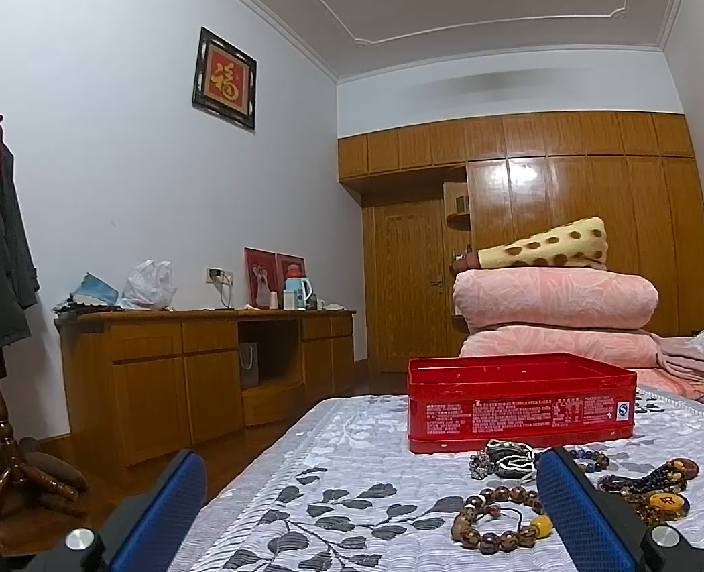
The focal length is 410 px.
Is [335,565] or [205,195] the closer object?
[335,565]

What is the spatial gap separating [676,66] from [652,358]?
372.6cm

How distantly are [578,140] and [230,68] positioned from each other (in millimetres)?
3008

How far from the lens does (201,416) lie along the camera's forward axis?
5.670ft

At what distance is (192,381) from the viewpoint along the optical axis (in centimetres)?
171.2

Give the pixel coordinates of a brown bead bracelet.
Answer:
(496,524)

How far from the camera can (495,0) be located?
110.08 inches

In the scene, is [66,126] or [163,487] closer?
[163,487]

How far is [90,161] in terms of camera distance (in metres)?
1.698

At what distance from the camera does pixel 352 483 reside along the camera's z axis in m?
0.299

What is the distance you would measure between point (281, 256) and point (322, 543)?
308.1 centimetres

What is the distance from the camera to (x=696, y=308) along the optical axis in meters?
2.665

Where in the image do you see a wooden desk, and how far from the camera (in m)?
(198, 373), 1.748 m

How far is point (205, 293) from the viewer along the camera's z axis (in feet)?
8.011

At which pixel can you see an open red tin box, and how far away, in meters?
(523, 406), 0.355 meters

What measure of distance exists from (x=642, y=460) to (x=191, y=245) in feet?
8.064

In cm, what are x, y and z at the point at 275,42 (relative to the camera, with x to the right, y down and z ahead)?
(-69.2, -219.2, 318.7)

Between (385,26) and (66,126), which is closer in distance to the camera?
(66,126)

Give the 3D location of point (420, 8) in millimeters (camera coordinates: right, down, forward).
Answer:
(556, -2485, 3020)

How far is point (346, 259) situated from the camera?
4.232 meters

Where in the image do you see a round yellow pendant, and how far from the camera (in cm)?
[667, 503], 17.6 cm
